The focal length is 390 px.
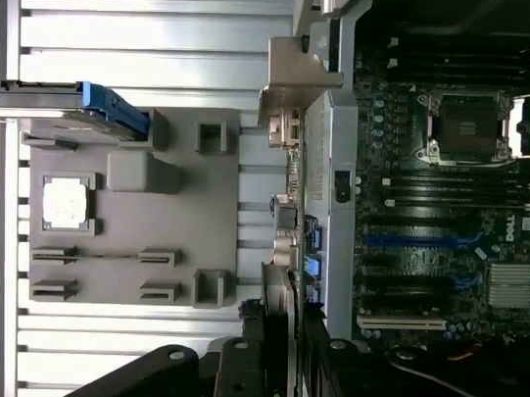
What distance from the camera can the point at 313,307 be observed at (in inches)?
5.63

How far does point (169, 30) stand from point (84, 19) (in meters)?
0.091

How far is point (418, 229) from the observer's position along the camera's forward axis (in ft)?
1.281

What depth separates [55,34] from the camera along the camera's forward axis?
40.7 centimetres

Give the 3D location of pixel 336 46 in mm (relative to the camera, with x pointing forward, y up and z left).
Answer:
(255, 100, -47)

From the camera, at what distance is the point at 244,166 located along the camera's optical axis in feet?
1.340

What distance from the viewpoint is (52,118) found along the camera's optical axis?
0.261 meters

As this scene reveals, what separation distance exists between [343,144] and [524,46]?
0.928 ft

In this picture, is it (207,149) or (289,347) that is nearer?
(289,347)

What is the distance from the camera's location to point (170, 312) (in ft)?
1.339

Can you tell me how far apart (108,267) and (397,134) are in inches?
12.96

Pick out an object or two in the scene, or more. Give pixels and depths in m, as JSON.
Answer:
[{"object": "computer case", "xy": [337, 139], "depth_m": 0.240}, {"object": "gpu", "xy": [279, 296], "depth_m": 0.145}]

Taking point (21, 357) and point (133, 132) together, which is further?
point (21, 357)

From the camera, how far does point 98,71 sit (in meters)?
0.407

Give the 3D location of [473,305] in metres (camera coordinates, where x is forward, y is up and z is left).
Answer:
(0.392, -0.109, -0.214)

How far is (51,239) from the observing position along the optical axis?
0.399m

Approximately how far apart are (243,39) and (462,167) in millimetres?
260

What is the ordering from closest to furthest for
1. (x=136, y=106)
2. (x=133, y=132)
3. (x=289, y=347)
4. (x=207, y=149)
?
(x=289, y=347) → (x=133, y=132) → (x=207, y=149) → (x=136, y=106)
